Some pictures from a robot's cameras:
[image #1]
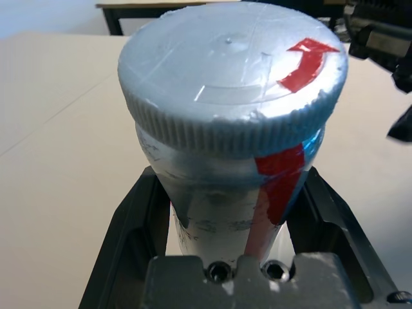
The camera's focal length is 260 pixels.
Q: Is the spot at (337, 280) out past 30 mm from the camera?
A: Yes
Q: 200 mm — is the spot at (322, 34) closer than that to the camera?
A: Yes
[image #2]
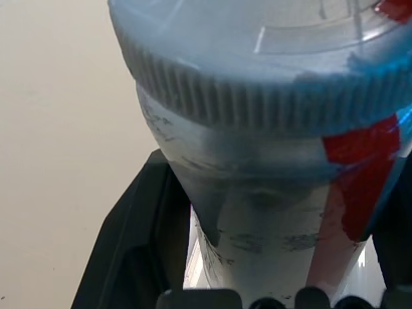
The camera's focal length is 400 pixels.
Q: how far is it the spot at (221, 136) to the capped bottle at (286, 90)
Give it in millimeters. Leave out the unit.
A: 15
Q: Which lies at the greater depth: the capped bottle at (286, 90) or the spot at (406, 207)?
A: spot at (406, 207)
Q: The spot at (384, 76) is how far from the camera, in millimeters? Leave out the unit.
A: 50
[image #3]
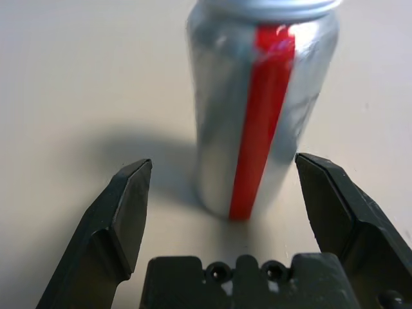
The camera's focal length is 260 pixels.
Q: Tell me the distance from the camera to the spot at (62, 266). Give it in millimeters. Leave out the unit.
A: 66
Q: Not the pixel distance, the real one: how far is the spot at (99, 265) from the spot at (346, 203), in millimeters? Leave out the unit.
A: 79
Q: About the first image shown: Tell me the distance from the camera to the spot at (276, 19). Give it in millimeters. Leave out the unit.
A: 70
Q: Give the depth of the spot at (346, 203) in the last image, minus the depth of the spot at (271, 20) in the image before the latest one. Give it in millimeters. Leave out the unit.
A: 23
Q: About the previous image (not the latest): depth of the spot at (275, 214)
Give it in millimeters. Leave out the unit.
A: 77
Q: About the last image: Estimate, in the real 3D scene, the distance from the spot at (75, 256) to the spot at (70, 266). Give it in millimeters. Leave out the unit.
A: 3
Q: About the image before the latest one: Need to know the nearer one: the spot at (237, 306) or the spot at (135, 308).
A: spot at (237, 306)
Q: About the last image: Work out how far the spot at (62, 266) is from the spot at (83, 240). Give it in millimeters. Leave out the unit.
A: 8
